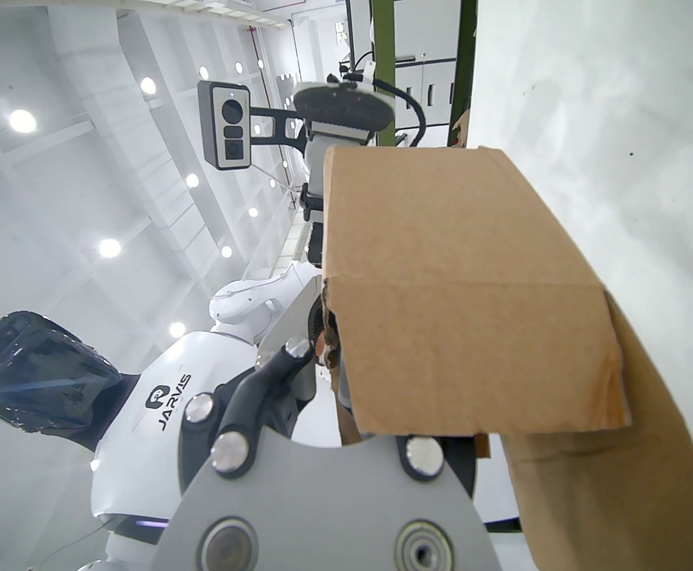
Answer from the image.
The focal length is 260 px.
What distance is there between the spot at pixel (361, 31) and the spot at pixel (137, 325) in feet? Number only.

15.2

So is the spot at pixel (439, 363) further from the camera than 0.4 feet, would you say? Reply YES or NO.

NO.

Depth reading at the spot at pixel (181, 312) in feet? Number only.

14.8

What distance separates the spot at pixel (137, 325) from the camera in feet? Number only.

12.9

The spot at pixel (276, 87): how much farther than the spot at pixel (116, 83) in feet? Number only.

9.9

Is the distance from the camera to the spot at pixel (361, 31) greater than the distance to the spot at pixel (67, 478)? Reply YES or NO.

NO.

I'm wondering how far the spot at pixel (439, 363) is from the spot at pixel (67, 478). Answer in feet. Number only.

15.2

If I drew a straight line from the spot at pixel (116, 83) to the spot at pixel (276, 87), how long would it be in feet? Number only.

13.1

